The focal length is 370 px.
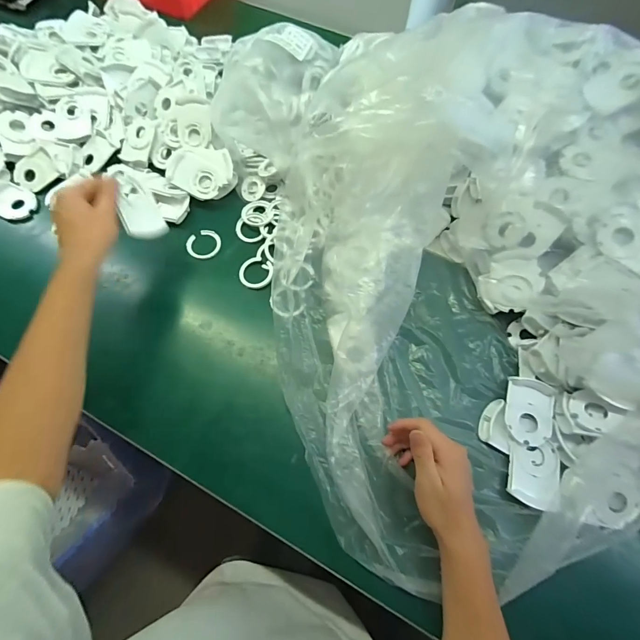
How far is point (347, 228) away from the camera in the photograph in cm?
49.2

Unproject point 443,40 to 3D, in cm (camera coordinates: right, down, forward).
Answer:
(16.8, -38.0, 49.7)

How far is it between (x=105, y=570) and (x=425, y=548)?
35.98 inches

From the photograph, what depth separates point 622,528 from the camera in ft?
1.359

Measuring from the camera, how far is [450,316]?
530 mm

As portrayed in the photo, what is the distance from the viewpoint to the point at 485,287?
0.520 metres

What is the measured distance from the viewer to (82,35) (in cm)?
71.4

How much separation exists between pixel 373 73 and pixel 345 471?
0.518 meters

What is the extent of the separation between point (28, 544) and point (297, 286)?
0.370 m

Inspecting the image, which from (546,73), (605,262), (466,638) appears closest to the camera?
(466,638)

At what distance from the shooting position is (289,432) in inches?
17.98

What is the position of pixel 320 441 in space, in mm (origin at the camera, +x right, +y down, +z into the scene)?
(0, 150, 451)

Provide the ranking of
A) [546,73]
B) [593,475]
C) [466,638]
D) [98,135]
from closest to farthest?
[466,638], [593,475], [546,73], [98,135]

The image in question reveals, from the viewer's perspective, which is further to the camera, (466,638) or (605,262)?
(605,262)

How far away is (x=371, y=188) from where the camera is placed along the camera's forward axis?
1.617 feet

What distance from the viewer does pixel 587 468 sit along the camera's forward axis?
0.412m

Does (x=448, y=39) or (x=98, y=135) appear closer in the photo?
(x=448, y=39)

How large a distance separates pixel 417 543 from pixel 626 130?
0.618 meters

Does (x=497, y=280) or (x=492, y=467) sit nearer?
(x=492, y=467)

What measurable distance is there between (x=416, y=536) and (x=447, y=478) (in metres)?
0.094

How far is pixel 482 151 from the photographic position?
479 millimetres

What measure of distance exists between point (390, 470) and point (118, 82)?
78.5 cm

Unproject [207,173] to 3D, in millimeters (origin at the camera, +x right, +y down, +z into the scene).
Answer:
(-182, -238, 596)
